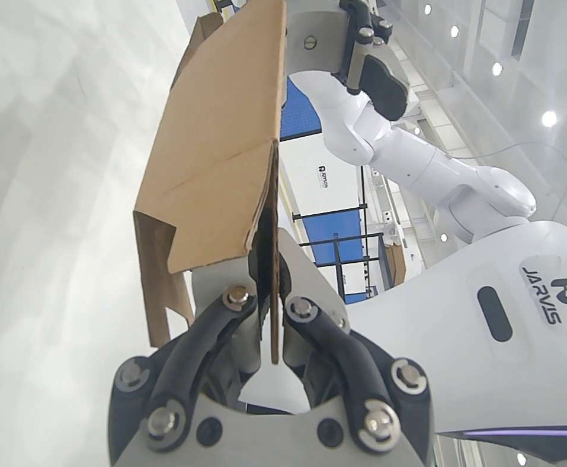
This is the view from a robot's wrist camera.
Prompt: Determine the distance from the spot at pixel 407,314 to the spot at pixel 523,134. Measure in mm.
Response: 5432

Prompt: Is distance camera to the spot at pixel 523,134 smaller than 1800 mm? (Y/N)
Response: N

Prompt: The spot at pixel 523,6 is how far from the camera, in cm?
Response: 363.1

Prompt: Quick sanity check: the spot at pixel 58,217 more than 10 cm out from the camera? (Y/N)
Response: Y

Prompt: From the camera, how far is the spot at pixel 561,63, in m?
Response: 3.384

